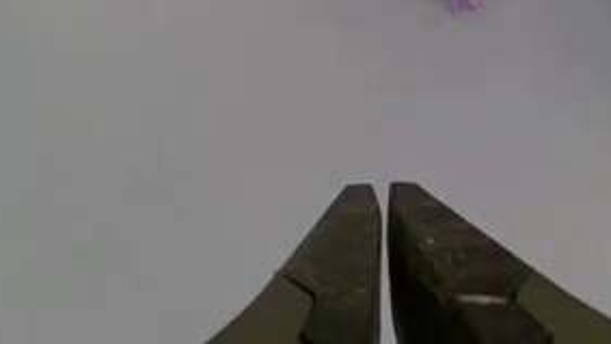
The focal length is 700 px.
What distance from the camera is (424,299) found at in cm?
8.3

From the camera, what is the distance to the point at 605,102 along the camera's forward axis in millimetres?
222

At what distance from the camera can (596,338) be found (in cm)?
6.3

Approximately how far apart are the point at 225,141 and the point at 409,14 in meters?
0.067

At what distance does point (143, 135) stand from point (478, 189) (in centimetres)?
10.2

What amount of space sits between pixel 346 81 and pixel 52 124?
0.084 metres

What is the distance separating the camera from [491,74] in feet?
0.705

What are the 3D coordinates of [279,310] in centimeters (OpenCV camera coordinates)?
(-0.2, 1.3, 6.8)

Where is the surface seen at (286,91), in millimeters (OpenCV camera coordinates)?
(-6, -24, 204)

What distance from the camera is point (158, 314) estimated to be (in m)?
0.204

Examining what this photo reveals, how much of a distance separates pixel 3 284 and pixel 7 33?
2.71 inches

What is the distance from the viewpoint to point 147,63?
0.646 ft

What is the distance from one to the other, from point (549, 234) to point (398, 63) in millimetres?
73

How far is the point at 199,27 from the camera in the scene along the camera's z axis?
0.198 m

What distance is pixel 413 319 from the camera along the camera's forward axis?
0.290 ft

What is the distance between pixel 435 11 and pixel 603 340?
0.161m

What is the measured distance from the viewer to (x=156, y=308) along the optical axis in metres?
0.204

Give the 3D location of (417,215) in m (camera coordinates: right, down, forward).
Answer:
(0.015, 0.005, 0.093)
